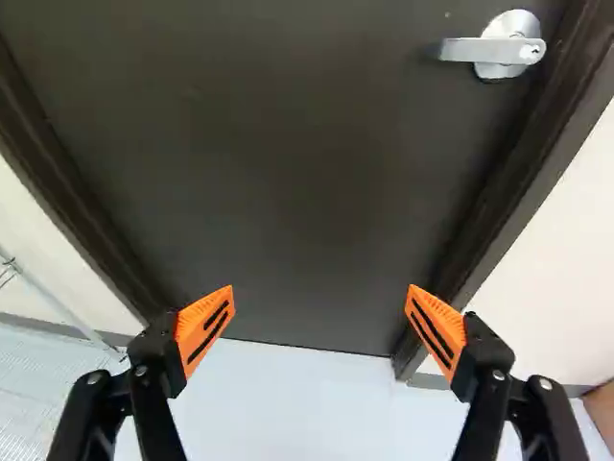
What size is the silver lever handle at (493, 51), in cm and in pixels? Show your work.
Physical size ~ 12.9 cm
Edges: (438, 51), (545, 51)
Apparent size = 545 - 438 = 107 px
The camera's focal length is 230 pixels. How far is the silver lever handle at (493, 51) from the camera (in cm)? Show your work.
Distance = focal length * physical size / apparent size = 230 * 12.9 / 107 = 27.7 cm
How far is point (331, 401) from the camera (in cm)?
87.2
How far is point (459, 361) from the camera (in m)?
0.117
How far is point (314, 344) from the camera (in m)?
1.015
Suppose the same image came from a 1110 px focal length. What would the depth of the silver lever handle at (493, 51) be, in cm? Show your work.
Distance = focal length * physical size / apparent size = 1110 * 12.9 / 107 = 133.8 cm
